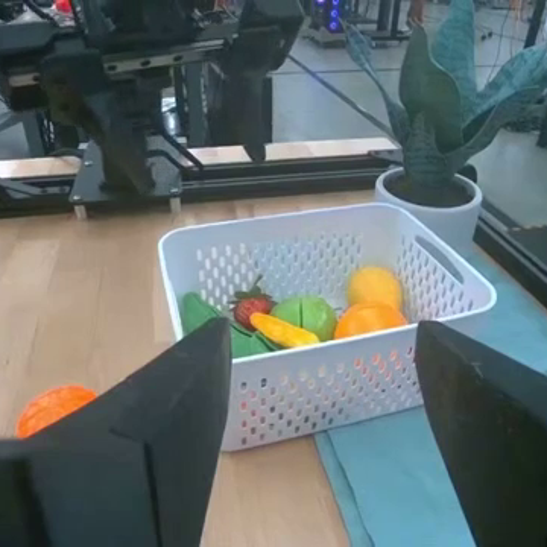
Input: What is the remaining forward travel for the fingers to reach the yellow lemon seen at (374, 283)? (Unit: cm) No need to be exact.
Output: 26 cm
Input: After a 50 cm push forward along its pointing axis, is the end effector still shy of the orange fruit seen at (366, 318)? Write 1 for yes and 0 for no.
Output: 0
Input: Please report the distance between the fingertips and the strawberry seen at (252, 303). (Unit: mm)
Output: 269 mm
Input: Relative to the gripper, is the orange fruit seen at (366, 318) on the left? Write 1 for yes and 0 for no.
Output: 0
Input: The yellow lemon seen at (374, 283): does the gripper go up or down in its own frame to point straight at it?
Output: Down
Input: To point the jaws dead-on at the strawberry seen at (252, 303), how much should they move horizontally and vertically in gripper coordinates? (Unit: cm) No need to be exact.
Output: Left: 3 cm, down: 10 cm
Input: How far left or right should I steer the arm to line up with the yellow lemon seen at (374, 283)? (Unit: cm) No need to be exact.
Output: Right: 7 cm
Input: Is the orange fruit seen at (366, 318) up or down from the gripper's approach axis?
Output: Down
